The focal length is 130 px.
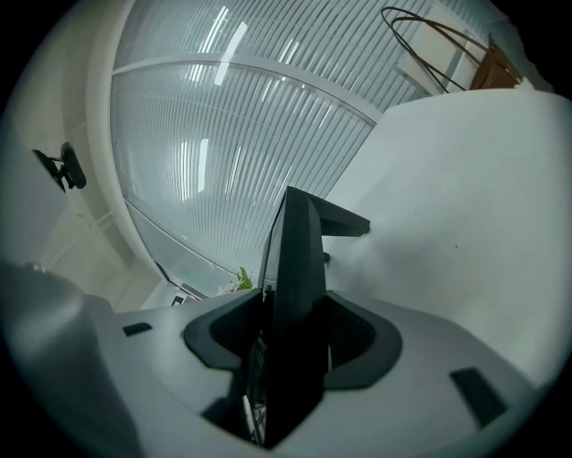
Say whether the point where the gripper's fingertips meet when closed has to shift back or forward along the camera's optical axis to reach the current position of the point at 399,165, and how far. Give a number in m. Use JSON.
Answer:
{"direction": "forward", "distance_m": 0.037}

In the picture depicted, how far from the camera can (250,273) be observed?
850 millimetres

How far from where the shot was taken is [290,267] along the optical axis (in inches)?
3.81

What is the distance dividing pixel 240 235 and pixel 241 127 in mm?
476

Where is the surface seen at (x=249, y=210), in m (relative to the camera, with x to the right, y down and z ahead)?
(-0.162, -0.065, 0.559)

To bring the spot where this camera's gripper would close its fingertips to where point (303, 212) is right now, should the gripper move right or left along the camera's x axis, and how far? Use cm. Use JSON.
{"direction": "right", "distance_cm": 2.1}

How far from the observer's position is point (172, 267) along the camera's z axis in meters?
1.249

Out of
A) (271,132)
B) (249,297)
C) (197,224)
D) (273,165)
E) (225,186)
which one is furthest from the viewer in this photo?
(197,224)

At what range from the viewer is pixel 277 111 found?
1.089 feet

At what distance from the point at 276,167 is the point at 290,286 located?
0.426 metres

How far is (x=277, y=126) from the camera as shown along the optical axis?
36.2cm

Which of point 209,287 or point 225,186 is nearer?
point 225,186

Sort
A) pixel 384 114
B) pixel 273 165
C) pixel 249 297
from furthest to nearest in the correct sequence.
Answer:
pixel 273 165, pixel 384 114, pixel 249 297

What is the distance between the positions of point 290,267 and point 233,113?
509 millimetres

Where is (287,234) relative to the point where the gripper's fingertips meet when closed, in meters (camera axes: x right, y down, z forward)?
(0.007, -0.046, 0.001)

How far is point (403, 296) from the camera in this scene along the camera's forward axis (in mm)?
75

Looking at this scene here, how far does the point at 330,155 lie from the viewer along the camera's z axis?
382mm

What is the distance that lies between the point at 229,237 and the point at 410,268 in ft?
2.406

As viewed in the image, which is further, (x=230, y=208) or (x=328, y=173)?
(x=230, y=208)

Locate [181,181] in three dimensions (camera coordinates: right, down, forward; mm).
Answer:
(-517, -219, 543)

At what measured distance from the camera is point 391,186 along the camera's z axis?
14.6cm

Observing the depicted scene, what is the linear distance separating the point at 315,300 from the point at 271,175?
1.453 ft

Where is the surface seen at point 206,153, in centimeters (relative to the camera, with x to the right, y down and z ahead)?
(-32.2, -28.5, 44.7)

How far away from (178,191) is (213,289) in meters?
1.060

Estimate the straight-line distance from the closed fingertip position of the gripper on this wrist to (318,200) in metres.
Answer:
0.091

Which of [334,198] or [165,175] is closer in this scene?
[334,198]

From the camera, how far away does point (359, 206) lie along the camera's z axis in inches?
8.28
